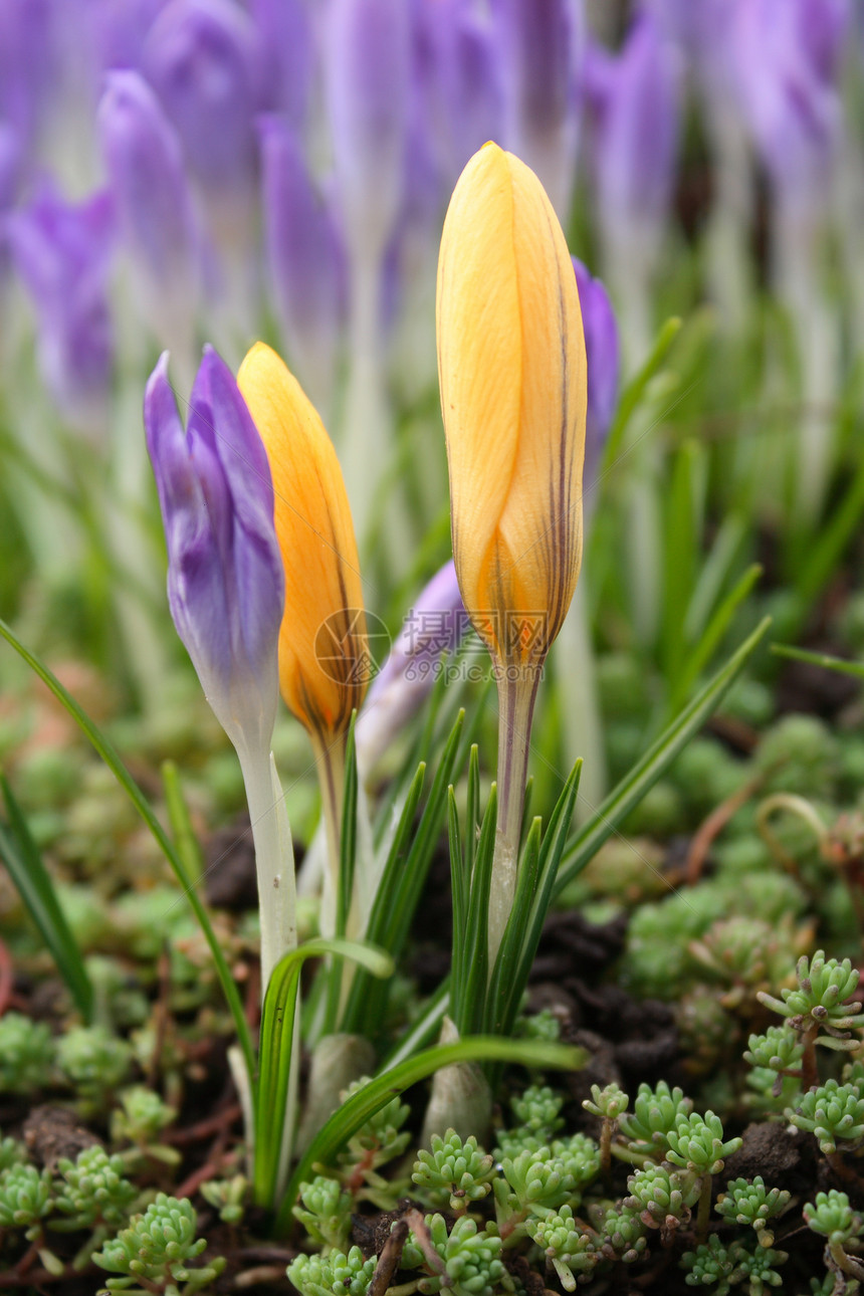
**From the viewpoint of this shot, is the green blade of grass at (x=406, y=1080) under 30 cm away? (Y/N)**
Y

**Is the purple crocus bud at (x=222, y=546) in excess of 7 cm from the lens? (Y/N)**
Y

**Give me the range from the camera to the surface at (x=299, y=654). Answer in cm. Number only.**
15.5

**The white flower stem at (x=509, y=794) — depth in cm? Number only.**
15.3

